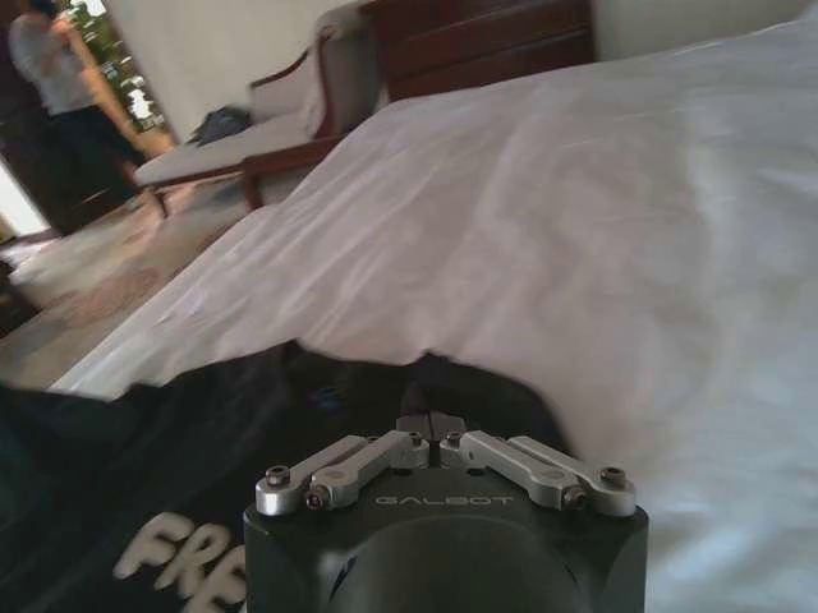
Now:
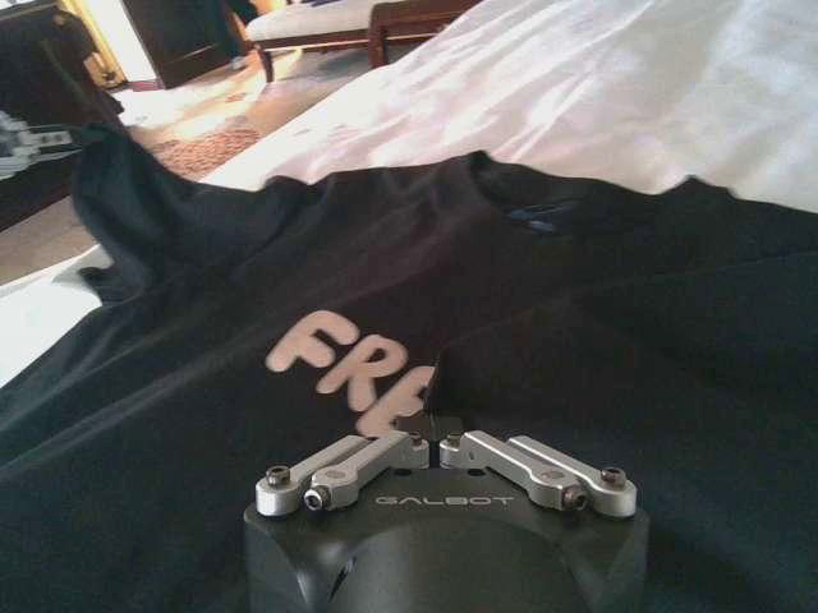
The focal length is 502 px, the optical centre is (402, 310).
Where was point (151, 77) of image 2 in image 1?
[44, 228]
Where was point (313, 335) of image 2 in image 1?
[156, 536]
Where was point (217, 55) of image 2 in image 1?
[112, 197]
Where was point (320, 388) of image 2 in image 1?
[157, 585]
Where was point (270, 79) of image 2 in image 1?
[166, 215]
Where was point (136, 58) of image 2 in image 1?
[26, 213]
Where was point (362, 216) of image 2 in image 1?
[202, 412]
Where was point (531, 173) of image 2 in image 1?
[322, 359]
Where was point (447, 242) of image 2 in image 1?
[261, 430]
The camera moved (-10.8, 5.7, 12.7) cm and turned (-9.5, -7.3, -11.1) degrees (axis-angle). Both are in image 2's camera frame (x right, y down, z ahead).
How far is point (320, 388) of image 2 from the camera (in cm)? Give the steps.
Match in image 1: (157, 585)
Lens distortion: small
With the camera's turn undone = (157, 585) rotated by (9.5, 7.3, 11.1) degrees = (210, 435)
Disparity in x = 210 − 320 = -110 px
Pixels from centre = 210 − 402 = -192 px
Depth = (focal length × move right − pixels from centre × move ahead) ÷ disparity = (502 × (-10.8) − (-192) × 12.7) ÷ (-110) = (-5421.6 − (-2438.4)) ÷ (-110) = -2983.2 ÷ (-110) = 27.1 cm
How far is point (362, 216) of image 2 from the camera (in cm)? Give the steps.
Match in image 1: (202, 412)
Lens distortion: small
With the camera's turn undone = (202, 412) rotated by (9.5, 7.3, 11.1) degrees = (268, 293)
Disparity in x = 268 − 362 = -94 px
Pixels from centre = 268 − 402 = -134 px
Depth = (focal length × move right − pixels from centre × move ahead) ÷ disparity = (502 × (-10.8) − (-134) × 12.7) ÷ (-94) = (-5421.6 − (-1701.8)) ÷ (-94) = -3719.8 ÷ (-94) = 39.6 cm
